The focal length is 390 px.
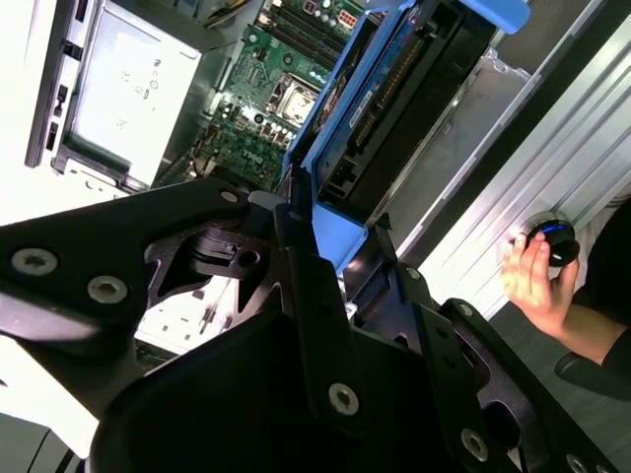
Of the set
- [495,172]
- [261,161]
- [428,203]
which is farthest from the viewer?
[261,161]

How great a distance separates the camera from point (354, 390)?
68 mm

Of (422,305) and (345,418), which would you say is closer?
(345,418)

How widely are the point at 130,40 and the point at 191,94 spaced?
60 mm

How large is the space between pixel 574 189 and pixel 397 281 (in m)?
0.53

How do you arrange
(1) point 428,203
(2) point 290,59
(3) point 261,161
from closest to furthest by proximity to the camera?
1. (1) point 428,203
2. (2) point 290,59
3. (3) point 261,161

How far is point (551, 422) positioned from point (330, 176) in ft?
0.32

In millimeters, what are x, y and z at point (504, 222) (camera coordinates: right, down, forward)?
(270, -17, 552)

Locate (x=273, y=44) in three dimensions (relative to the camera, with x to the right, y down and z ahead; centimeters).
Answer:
(-4.5, -21.0, 42.9)

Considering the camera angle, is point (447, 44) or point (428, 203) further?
point (428, 203)

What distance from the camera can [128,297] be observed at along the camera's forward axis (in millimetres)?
66

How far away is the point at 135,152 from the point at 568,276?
1.841ft

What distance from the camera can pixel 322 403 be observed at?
0.205 feet

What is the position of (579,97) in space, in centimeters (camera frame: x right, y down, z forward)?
(32.1, -16.6, 46.6)

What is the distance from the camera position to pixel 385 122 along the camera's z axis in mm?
133

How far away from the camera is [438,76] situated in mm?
125

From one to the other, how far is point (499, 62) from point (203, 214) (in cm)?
30.3

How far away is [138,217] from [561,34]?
0.34 metres

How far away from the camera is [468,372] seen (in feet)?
0.28

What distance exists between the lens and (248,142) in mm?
477

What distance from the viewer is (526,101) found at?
1.001 feet

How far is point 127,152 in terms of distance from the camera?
342 mm
